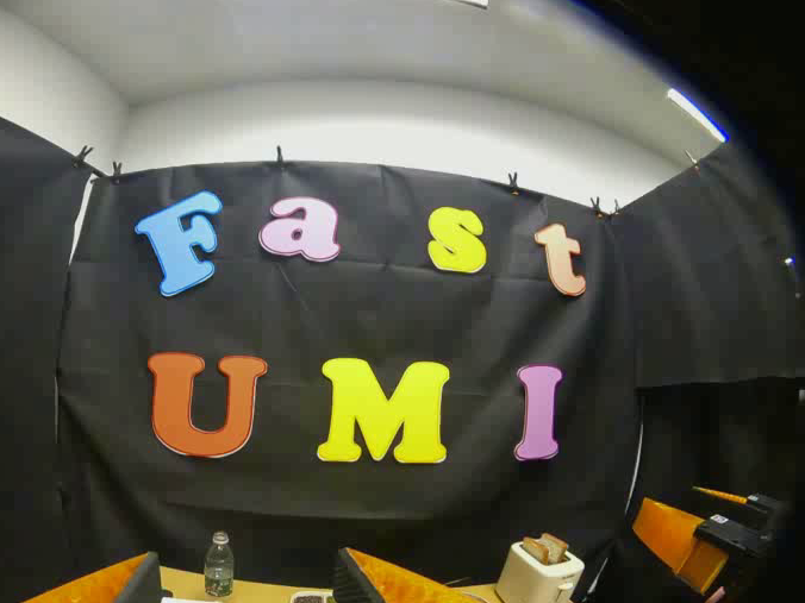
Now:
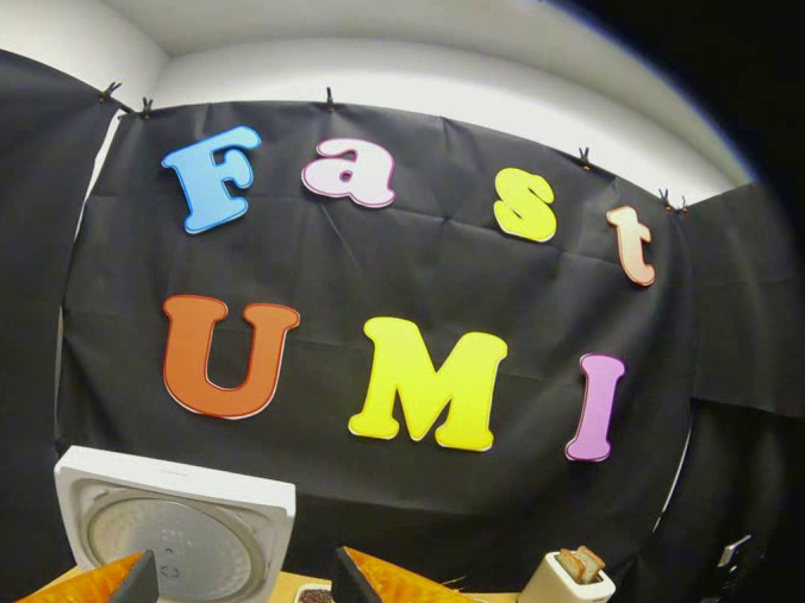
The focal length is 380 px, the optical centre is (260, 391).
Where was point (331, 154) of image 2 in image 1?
[283, 213]
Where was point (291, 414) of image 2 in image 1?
[266, 448]
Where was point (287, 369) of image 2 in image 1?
[260, 410]
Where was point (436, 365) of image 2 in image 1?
[387, 395]
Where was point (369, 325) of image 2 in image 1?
[327, 366]
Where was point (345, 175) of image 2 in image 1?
[296, 233]
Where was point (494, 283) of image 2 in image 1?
[433, 316]
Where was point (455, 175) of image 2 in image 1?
[392, 221]
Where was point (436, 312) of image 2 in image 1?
[383, 348]
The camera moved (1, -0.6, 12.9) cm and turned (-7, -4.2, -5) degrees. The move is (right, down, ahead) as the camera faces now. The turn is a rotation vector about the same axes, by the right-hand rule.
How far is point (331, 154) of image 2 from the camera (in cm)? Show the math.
Same point in image 1: (283, 213)
Lens distortion: too large to triangulate
Estimated depth ~ 73.6 cm
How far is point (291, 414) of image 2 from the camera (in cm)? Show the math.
Same point in image 1: (266, 448)
Lens distortion: too large to triangulate
Estimated depth ~ 82.1 cm
